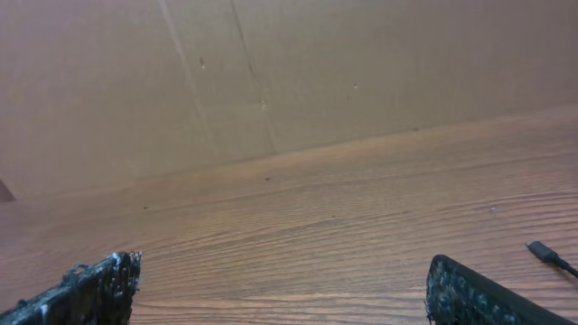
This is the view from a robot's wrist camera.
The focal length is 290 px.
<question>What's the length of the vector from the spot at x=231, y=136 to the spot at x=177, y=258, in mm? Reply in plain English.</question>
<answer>distance from the spot at x=231, y=136 to the spot at x=177, y=258 is roughly 315 millimeters</answer>
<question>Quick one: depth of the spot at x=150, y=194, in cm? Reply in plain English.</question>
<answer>The camera is separated from the spot at x=150, y=194 by 64.4 centimeters.</answer>
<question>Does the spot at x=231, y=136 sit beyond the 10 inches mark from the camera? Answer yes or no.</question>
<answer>yes</answer>
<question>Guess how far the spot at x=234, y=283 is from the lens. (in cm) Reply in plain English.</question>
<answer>The spot at x=234, y=283 has a depth from the camera of 34.7 centimeters.</answer>
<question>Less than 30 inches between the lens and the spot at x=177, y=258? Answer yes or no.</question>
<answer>yes</answer>
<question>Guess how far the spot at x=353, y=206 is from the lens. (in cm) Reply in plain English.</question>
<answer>The estimated depth of the spot at x=353, y=206 from the camera is 41.8 centimeters.</answer>
